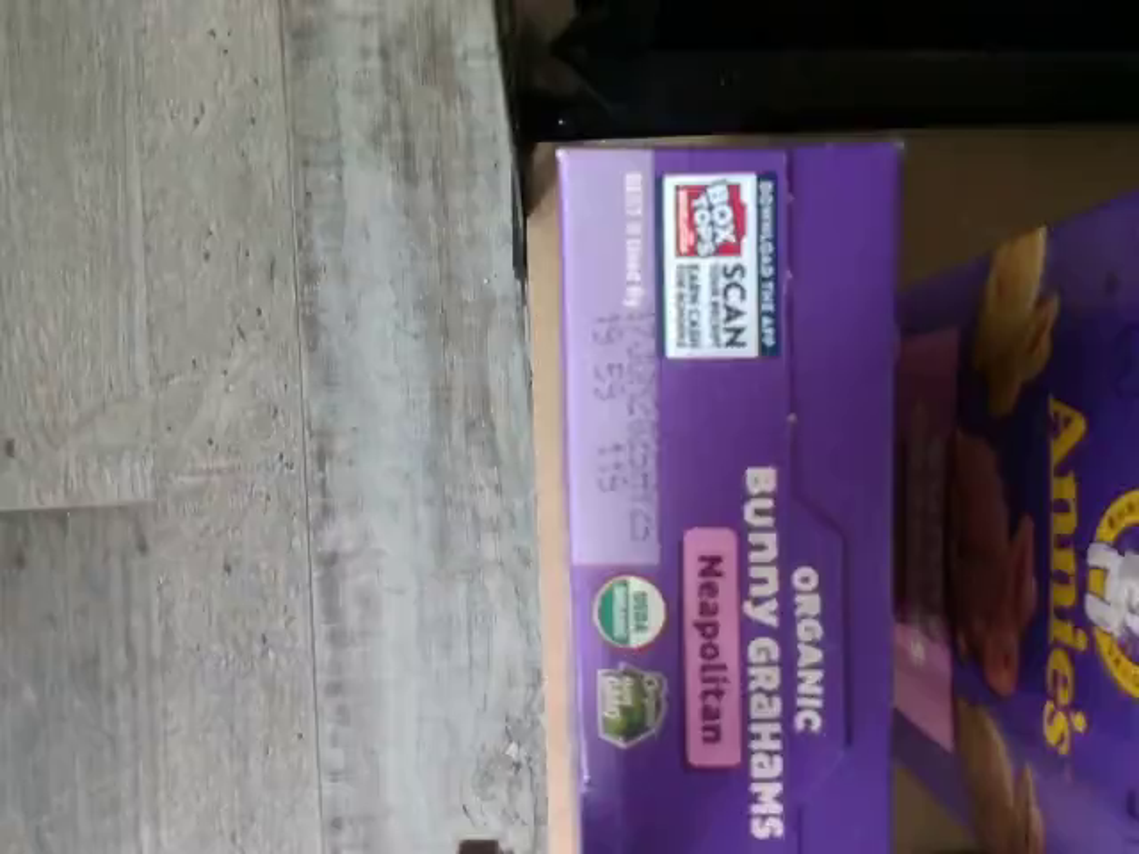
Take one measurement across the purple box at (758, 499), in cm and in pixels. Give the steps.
Real size ~ 4.4 cm
Endpoints: (568, 499), (890, 499)
Size in the image = 890 - 568 = 322 px
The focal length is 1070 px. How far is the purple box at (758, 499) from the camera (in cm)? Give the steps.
Distance = focal length * real size / size in the image = 1070 * 4.4 / 322 = 14.6 cm
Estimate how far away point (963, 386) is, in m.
0.254
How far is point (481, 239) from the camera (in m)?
0.420
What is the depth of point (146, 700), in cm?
40.9
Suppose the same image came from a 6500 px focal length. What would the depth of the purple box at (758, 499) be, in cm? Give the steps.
Distance = focal length * real size / size in the image = 6500 * 4.4 / 322 = 88.8 cm
